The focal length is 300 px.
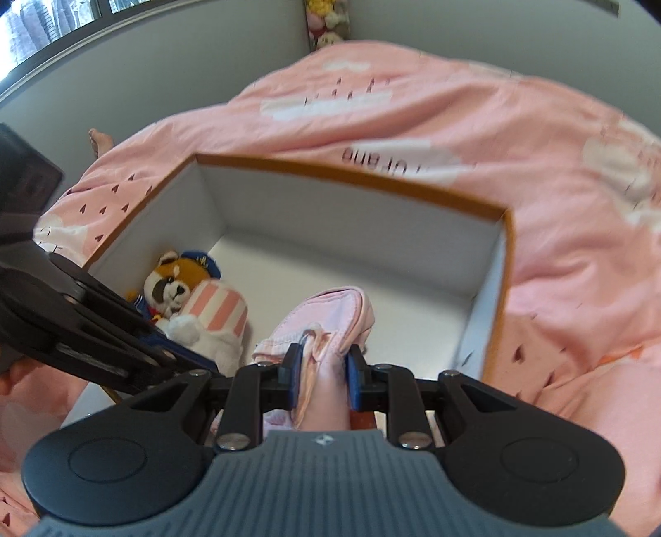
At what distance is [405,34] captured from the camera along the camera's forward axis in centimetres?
139.4

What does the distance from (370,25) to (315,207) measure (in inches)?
76.87

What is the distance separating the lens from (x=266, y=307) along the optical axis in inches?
11.59

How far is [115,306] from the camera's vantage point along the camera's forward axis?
0.17 metres

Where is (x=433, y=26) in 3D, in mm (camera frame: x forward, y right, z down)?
(1259, 623, -1446)

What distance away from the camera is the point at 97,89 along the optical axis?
32.94 inches

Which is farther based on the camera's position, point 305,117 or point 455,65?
point 455,65

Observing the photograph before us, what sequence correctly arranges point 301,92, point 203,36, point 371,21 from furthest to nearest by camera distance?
1. point 371,21
2. point 203,36
3. point 301,92

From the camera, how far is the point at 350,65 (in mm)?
653

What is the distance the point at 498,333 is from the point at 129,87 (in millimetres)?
1511

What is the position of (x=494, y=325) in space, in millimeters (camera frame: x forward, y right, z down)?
(148, 91, 25)

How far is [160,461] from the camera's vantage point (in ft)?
0.15

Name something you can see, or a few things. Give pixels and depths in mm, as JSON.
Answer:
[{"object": "red panda plush", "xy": [173, 284], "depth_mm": 254}, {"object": "orange-rimmed white box", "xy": [351, 177], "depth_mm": 222}, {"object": "small pink backpack", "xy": [330, 313], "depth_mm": 139}, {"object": "pink cloud-print duvet", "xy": [454, 123], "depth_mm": 342}, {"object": "box floor", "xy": [406, 320], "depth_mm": 267}, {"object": "pink-striped plush", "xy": [218, 310], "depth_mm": 228}]

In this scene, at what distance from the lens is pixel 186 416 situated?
0.07 m

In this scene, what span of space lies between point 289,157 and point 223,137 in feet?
0.39

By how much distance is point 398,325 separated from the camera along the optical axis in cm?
26.5

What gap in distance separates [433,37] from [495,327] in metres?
1.92
